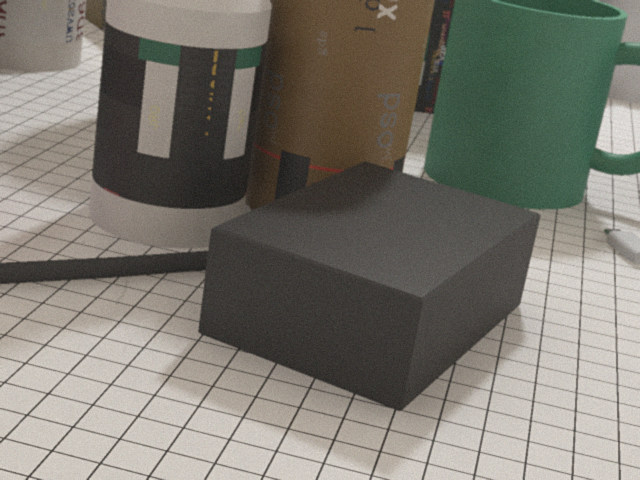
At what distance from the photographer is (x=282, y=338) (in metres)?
0.348

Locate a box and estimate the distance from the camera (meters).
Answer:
(367, 279), 0.330 meters

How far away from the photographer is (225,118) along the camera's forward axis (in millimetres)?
413

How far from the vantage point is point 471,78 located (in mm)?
520

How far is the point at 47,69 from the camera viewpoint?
622mm

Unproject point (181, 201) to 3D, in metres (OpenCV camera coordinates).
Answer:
(-0.048, -0.013, 0.418)

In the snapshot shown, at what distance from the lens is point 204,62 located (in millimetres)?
401

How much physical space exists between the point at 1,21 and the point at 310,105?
0.246m

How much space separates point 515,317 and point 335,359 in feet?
0.312

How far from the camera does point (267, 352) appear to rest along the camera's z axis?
1.153 feet

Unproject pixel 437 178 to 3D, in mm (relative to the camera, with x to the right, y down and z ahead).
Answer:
(53, -28, 544)

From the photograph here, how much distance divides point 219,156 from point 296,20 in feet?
0.183

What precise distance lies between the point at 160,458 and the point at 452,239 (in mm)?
123

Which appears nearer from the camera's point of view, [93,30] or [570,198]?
[570,198]

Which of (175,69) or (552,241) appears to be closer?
(175,69)

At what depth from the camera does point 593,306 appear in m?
0.432

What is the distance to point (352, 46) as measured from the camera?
1.377 feet

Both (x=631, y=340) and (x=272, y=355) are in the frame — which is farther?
(x=631, y=340)
